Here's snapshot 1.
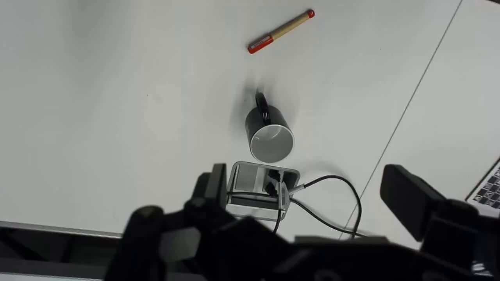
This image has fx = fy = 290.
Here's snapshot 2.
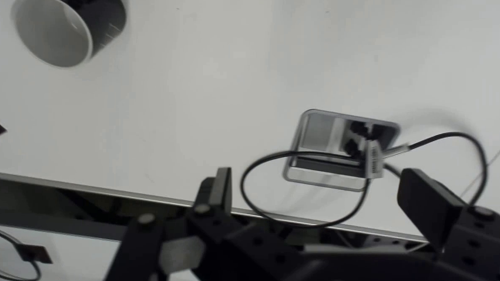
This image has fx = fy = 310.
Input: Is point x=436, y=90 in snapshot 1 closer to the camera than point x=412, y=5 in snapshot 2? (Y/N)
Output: N
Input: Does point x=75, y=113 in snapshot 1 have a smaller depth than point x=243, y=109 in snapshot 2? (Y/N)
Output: N
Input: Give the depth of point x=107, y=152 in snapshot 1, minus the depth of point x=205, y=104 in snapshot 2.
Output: 11.8 cm
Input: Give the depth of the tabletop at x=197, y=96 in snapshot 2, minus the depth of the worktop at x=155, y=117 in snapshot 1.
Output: -10.2 cm
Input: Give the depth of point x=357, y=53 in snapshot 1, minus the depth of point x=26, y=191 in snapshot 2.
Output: -11.0 cm
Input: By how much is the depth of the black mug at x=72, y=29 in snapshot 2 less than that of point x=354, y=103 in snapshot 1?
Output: 17.6 cm
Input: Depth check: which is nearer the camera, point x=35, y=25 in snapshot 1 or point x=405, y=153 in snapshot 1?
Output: point x=35, y=25 in snapshot 1
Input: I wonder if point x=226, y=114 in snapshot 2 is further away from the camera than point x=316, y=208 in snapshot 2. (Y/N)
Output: N
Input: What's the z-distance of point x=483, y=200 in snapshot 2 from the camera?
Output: 55.1 cm
